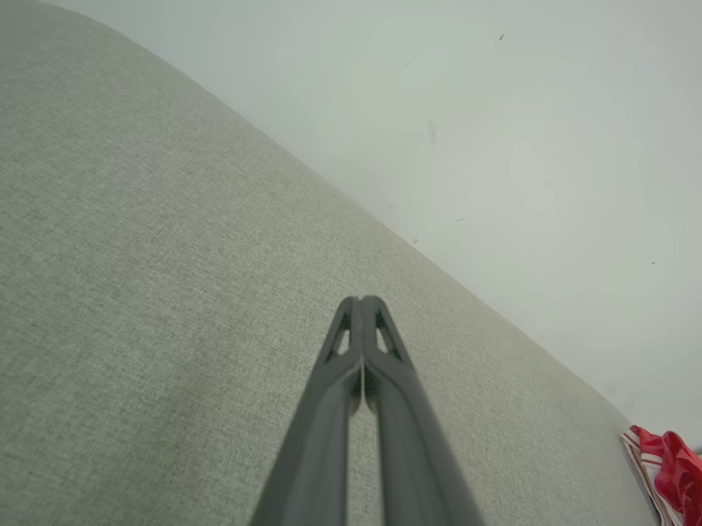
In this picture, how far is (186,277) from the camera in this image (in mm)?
179

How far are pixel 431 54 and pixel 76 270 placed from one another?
0.500m

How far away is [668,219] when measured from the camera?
1.867ft

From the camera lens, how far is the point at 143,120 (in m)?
0.240

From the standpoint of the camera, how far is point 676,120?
484 mm

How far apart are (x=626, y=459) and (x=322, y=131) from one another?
57.0 centimetres

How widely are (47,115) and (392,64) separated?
42.9cm

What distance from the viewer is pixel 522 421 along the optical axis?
0.270 metres

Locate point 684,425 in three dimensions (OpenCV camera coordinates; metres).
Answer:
(0.798, 0.391, 0.829)

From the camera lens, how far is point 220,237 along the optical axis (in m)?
0.209

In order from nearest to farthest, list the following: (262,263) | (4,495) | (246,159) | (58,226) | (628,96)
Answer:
(4,495) < (58,226) < (262,263) < (246,159) < (628,96)

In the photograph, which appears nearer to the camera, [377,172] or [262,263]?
[262,263]

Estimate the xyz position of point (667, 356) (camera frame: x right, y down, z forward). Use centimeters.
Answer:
(66.1, 19.7, 72.7)

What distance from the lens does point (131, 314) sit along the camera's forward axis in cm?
15.3

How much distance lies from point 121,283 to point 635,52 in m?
0.627

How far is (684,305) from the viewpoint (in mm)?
656

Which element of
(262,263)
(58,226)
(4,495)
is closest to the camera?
(4,495)

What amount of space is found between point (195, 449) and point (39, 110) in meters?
0.202

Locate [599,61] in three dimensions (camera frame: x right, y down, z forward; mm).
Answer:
(333, -271, 457)

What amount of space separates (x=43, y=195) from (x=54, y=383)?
0.093m

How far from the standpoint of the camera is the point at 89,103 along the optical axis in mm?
219

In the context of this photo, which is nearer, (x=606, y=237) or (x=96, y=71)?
(x=96, y=71)

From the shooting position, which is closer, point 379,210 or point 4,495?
point 4,495
